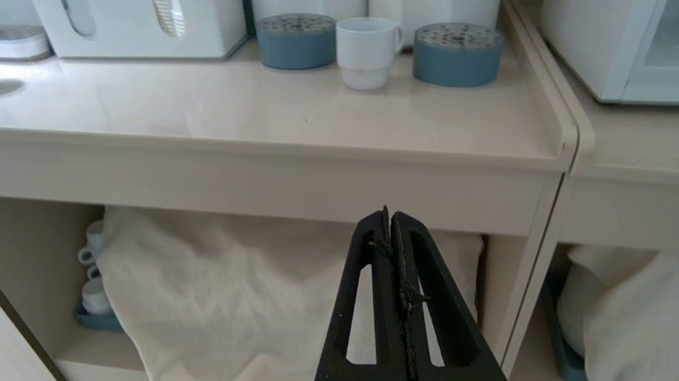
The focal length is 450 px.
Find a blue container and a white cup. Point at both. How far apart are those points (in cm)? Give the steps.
Blue container: pixel (459, 47), depth ≈ 55.9 cm
White cup: pixel (369, 35), depth ≈ 53.0 cm
Offset in the image plane ≈ 11.3 cm
Depth offset = 55.9 - 53.0 = 2.9 cm
Total distance = √(offset in the image plane² + depth offset²) = √(11.3² + 2.9²) = 11.7 cm
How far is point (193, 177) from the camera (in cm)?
52.2
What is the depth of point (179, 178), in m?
0.527
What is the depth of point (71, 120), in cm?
52.5
